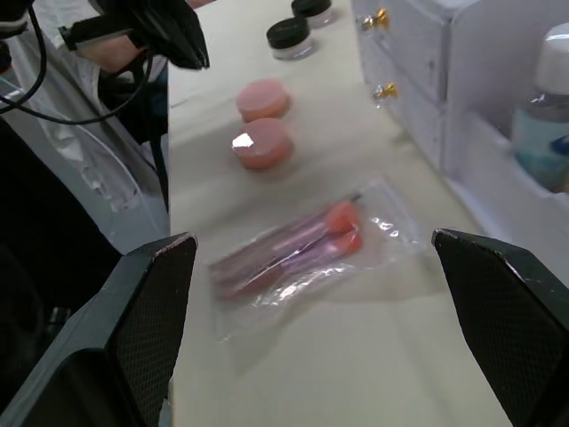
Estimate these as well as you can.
For the round black-lidded compact, the stationary target, which direction must the drawer @ [420, 116] be moved horizontally in the image? Return JSON.
Answer:
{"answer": "left"}
To reach the round black-lidded compact, which vertical direction in the picture must the drawer @ [420, 116] travel? Return JSON.
Answer:
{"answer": "up"}
Is the round black-lidded compact narrow enough for the robot's fingers, which open to 0.02 metres? Return JSON.
Answer:
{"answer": false}
Across the image, toward the round pink makeup sponge, which way does the drawer @ [420, 116] need to go? Left or right? Return JSON.
Answer:
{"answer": "left"}
Is the drawer @ [420, 116] closer to the camera or farther from it than the round pink makeup sponge? Return JSON.
Answer:
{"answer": "closer"}
With the camera as the reference point, is the drawer @ [420, 116] farther or closer than the round black-lidded compact? Return JSON.
Answer:
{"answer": "closer"}
